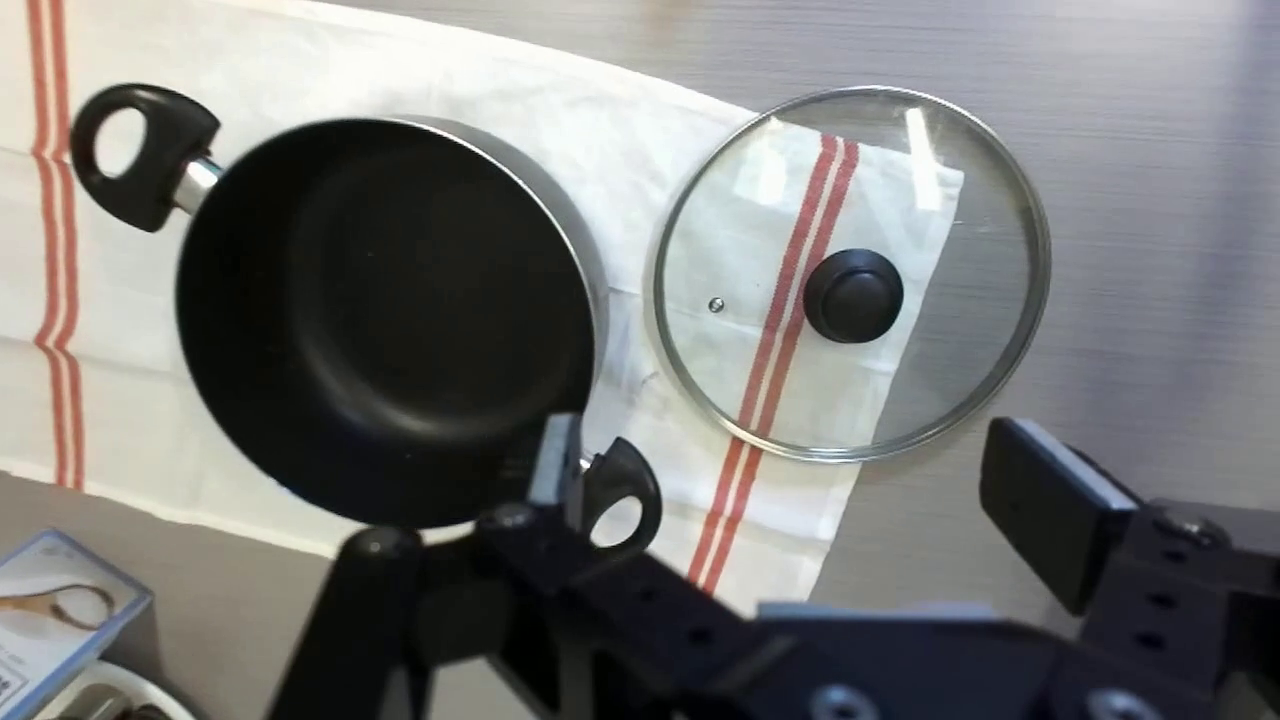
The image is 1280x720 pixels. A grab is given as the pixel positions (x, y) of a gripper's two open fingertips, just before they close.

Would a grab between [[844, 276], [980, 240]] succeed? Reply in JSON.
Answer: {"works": false, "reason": "finger_hits_object"}

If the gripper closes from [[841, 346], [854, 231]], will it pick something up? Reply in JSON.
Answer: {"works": true}

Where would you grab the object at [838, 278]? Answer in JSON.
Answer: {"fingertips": [[792, 323], [908, 257]]}

